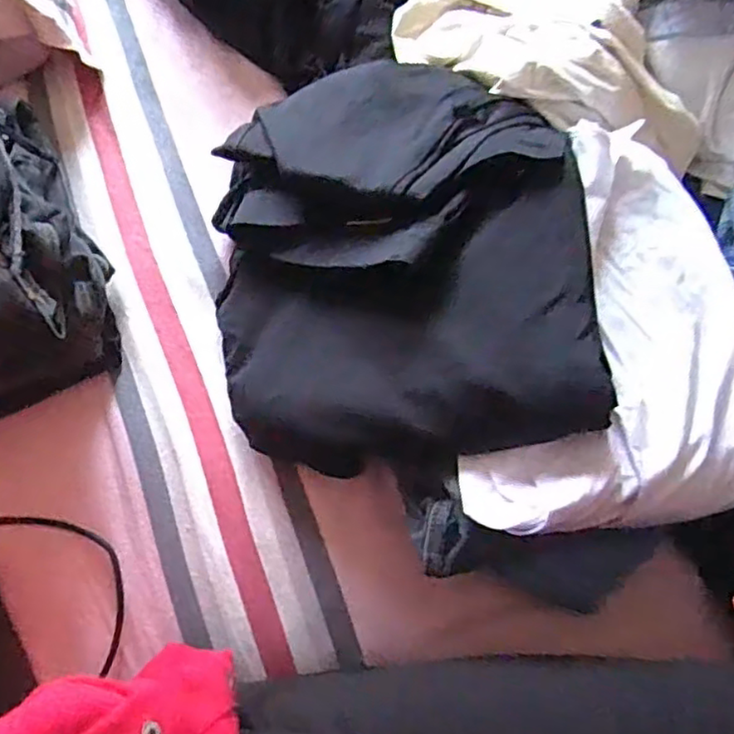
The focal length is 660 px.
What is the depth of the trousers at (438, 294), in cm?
49.2
